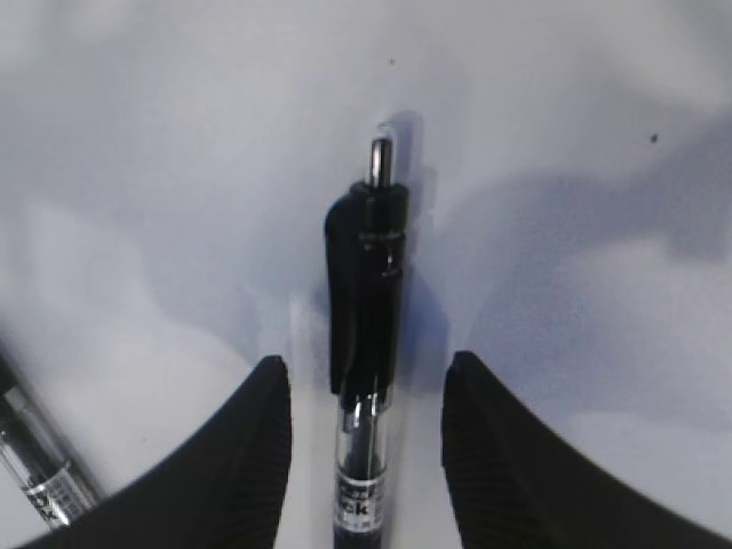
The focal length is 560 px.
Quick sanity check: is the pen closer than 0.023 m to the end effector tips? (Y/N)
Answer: Y
